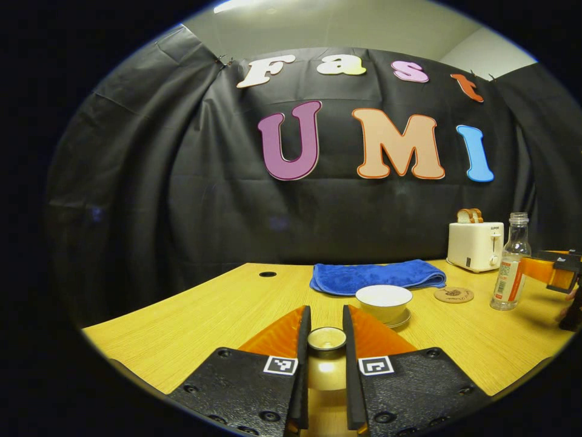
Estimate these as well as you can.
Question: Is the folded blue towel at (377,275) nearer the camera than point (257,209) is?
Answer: yes

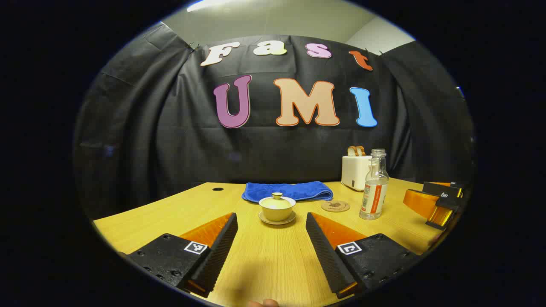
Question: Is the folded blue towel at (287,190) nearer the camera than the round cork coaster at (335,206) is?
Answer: no

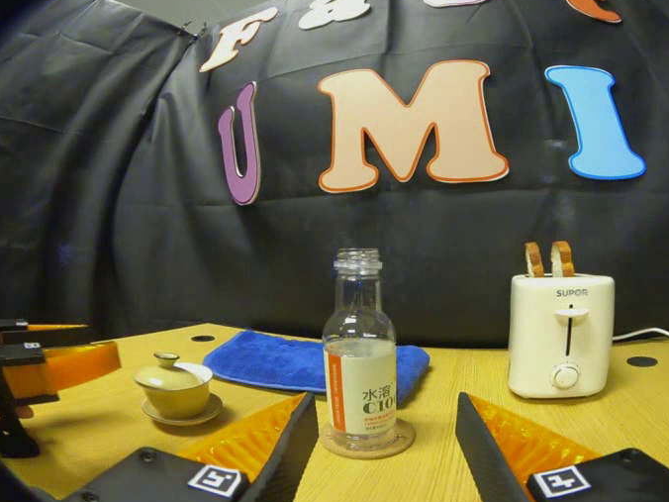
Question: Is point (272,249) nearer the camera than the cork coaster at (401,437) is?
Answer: no

